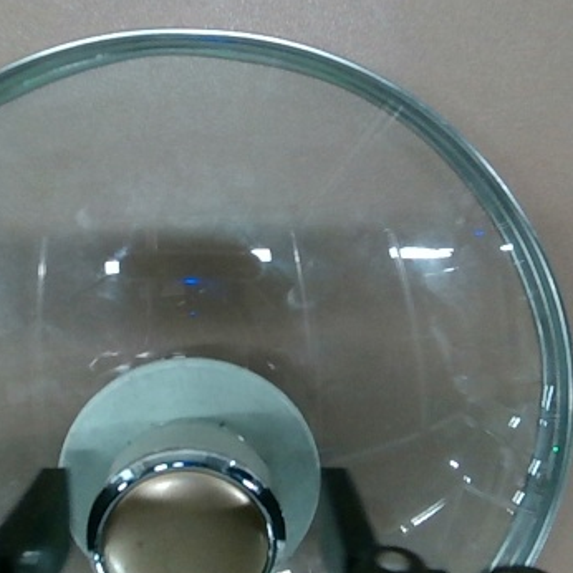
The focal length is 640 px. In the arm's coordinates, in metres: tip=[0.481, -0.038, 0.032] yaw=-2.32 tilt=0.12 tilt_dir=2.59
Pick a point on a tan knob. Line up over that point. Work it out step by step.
Tan knob: pixel (184, 547)
Going straight down, the gripper lands at: (193, 498)
Offset right in the picture ≈ -0.001 m
Offset up in the picture ≈ 0.003 m
Picture right, in the arm's axes = (cos(yaw), sin(yaw)) = (cos(-2.32), sin(-2.32)) = (-0.681, -0.732)
Picture up, in the arm's axes = (-sin(yaw), cos(yaw)) = (0.732, -0.681)
Move = offset right × picture right + offset up × picture up = -0.001 × (-0.681, -0.732) + 0.003 × (0.732, -0.681) = (0.003, -0.001) m
New position = tip + move = (0.481, -0.038) + (0.003, -0.001) = (0.484, -0.039) m
Distance to move = √(0.003² + (-0.001)²) = 0.003 m
Already lined up (within 0.02 m)? 0.003 < 0.02, so yes
